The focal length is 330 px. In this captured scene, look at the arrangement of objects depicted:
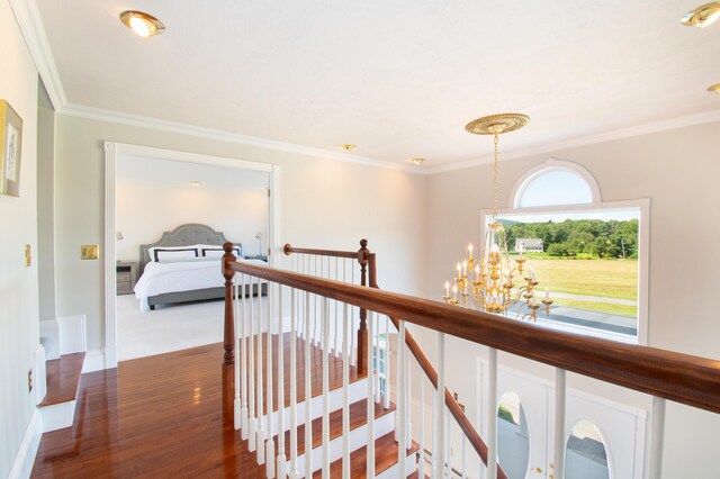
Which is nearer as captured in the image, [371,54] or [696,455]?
[371,54]

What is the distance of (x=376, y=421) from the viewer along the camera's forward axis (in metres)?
2.28

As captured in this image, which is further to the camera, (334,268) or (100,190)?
(334,268)

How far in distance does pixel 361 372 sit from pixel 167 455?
1.32 m

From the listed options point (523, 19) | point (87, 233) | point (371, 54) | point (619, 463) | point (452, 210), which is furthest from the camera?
point (452, 210)

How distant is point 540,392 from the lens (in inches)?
153

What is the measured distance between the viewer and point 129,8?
1.59m

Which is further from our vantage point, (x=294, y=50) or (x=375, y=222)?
(x=375, y=222)

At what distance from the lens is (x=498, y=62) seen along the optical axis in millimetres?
2064

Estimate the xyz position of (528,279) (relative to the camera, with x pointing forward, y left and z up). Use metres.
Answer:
(2.59, -1.33, -0.32)

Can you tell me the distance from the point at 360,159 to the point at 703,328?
13.0ft

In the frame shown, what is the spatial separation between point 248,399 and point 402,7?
2421 mm

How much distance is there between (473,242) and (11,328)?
4608mm

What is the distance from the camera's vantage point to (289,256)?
3957 millimetres

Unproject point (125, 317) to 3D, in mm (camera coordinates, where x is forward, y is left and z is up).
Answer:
(4766, 3403, -1134)

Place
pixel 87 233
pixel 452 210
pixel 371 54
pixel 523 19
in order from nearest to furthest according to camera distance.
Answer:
pixel 523 19 < pixel 371 54 < pixel 87 233 < pixel 452 210

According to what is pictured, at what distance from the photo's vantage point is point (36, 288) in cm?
203

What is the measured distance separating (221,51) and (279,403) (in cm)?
198

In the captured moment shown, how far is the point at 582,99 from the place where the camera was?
261 cm

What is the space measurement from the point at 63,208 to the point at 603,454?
18.9 ft

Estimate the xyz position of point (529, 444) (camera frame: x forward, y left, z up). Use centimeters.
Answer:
(395, -204, -247)

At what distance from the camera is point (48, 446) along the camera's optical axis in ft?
6.37

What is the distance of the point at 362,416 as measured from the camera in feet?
7.63
